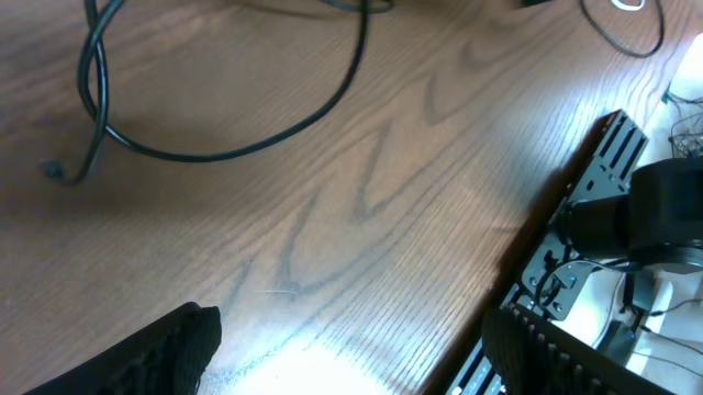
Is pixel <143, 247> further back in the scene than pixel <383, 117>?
No
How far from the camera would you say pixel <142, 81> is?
~30.2 centimetres
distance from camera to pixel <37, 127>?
~27.1 centimetres
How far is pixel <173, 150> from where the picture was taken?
~30.0 centimetres
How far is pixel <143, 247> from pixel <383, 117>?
~25.0 centimetres
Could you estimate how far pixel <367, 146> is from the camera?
~36.0 centimetres
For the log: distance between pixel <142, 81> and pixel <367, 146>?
~20.8 centimetres
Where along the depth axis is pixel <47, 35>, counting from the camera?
~28.6 centimetres
